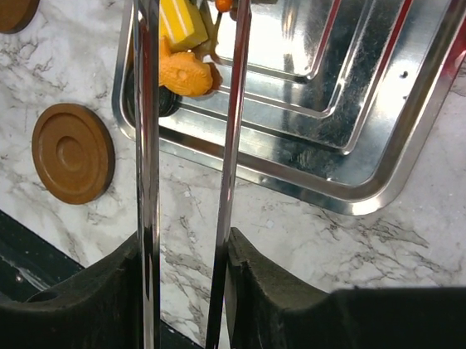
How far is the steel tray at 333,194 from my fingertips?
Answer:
15.1 centimeters from the fingertips.
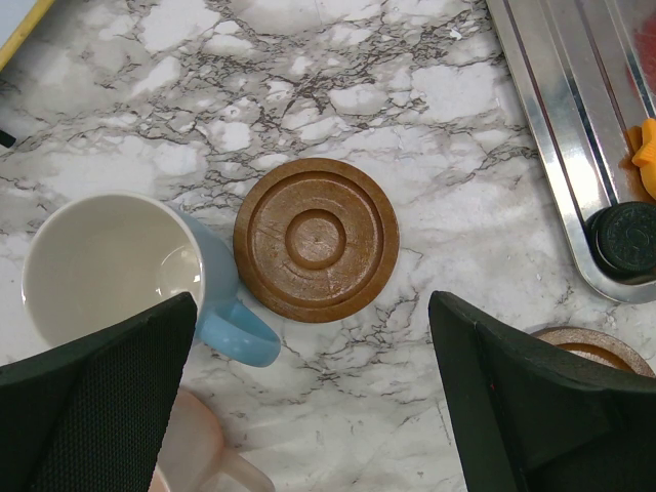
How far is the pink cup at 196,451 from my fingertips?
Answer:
13.2 centimeters from the fingertips.
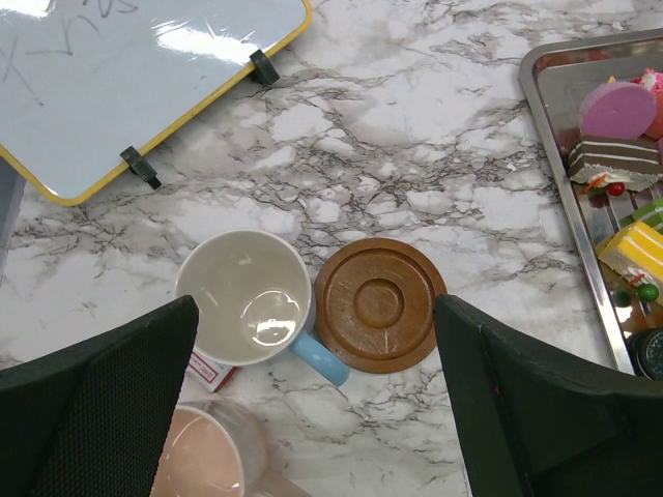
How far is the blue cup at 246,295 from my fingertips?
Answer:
18.8 centimeters from the fingertips.
